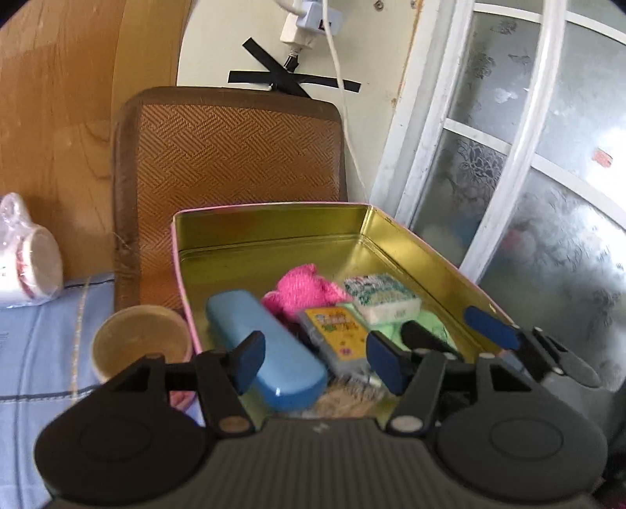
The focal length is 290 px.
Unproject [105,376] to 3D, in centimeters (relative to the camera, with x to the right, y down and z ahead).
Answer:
(-15.1, 7.6, 15.4)

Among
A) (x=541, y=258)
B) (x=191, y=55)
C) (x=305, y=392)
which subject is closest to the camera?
(x=305, y=392)

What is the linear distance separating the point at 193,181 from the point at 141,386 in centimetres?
32.9

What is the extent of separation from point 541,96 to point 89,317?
672 millimetres

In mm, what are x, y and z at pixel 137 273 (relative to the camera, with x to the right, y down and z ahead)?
(-238, 7, 327)

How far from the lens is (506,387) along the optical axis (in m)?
0.075

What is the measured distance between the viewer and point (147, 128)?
284 millimetres

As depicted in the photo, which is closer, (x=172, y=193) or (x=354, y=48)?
(x=172, y=193)

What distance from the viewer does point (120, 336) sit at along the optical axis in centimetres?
18.6

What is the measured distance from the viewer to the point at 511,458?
40 millimetres

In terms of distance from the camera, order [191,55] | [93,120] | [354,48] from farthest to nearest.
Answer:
1. [354,48]
2. [191,55]
3. [93,120]

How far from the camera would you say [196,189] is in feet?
1.164

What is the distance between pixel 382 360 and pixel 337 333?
0.449ft

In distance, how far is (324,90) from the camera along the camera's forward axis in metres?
0.417

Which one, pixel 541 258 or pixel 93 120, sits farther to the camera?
pixel 541 258

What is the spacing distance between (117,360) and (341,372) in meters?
0.173

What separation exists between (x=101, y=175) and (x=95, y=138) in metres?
0.055

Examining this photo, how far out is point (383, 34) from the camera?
39.6 centimetres

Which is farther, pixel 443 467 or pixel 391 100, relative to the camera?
pixel 391 100

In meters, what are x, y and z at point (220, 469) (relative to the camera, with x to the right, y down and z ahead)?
(-0.019, 0.038, 0.043)

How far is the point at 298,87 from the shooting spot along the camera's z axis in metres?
0.386

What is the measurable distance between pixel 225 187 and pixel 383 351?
338 mm

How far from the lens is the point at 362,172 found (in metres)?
0.568
